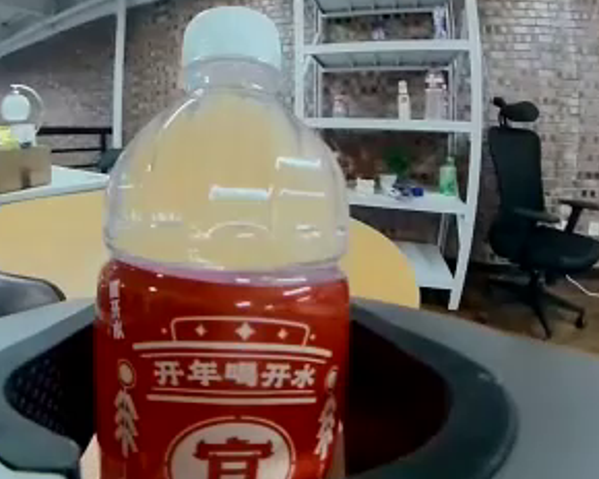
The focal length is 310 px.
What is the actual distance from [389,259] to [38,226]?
73.2 cm

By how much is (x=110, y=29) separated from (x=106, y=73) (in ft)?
1.801

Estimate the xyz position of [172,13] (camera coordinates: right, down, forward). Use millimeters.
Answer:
(-1209, -2248, 2369)

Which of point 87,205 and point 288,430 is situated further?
point 87,205

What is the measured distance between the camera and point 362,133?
2278 millimetres

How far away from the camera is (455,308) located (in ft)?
6.124

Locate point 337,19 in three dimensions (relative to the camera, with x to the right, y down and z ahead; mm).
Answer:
(382, -1652, 2042)

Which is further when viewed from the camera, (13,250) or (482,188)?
(482,188)

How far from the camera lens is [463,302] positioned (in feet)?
6.421

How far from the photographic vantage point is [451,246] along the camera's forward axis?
7.730 feet

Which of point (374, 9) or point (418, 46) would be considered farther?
point (374, 9)

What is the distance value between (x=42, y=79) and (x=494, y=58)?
5.447 m

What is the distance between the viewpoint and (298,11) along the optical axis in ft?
4.911

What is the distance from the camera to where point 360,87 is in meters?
2.176

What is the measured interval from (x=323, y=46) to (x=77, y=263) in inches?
65.51

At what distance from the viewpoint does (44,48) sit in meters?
2.941

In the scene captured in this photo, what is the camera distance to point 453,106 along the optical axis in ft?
6.722

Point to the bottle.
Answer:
(222, 389)
